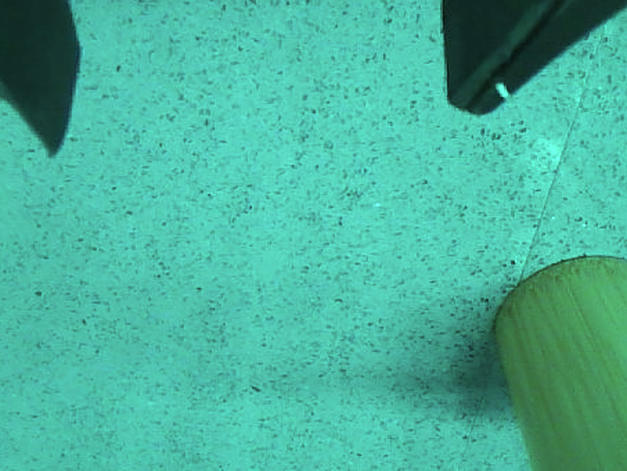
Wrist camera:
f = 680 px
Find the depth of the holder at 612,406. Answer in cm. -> 25.2 centimetres
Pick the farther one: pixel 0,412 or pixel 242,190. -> pixel 0,412
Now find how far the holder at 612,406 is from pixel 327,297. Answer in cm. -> 13.8 centimetres
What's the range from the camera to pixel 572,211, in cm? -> 31.1 centimetres
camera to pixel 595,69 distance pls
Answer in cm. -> 27.6 centimetres
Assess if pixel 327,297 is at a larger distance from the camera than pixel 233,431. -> no
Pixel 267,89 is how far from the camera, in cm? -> 28.2 centimetres
